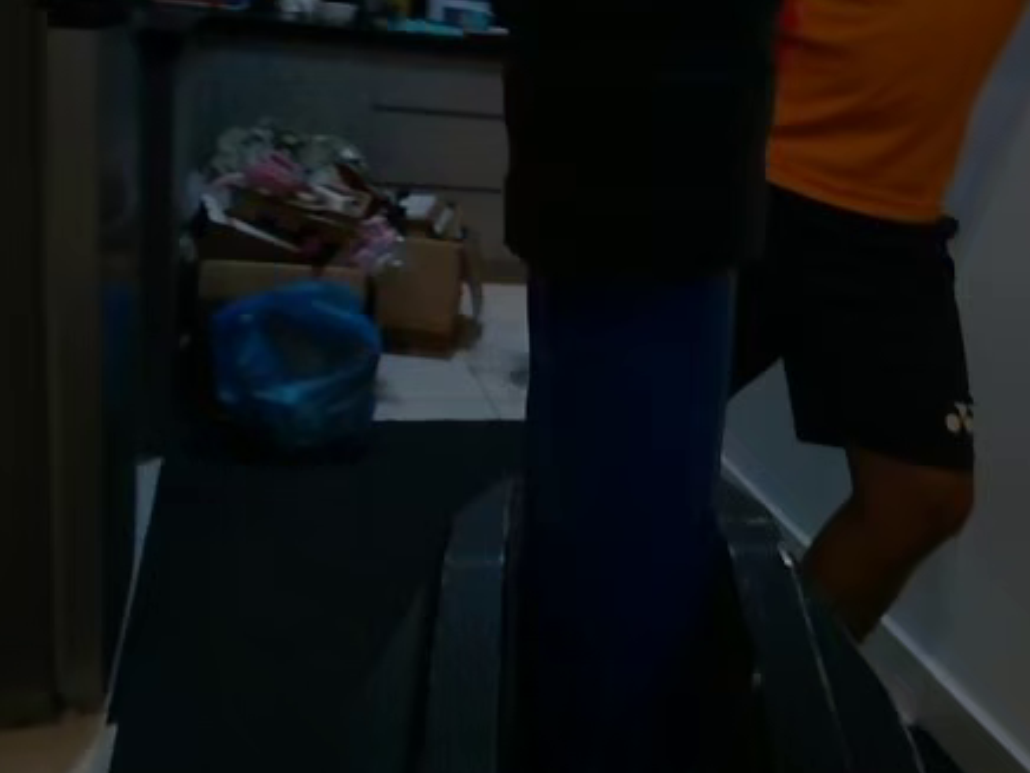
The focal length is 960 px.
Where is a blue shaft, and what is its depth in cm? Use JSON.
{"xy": [629, 358], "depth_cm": 7.0}
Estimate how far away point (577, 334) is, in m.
0.07
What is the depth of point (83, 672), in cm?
114.4
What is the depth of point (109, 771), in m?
1.10
